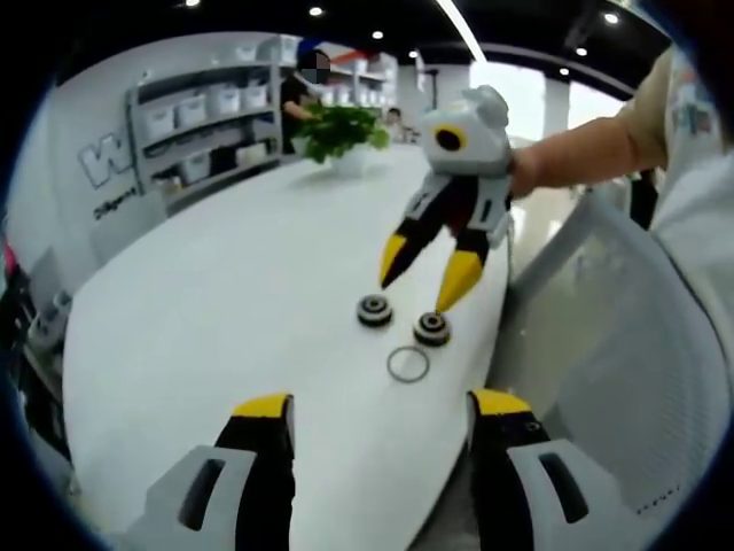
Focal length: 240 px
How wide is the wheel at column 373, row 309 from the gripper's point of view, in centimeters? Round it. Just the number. 4
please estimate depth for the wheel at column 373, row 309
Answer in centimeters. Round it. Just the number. 28
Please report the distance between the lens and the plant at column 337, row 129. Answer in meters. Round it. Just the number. 0.70
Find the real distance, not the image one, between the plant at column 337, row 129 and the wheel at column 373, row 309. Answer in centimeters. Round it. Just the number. 70
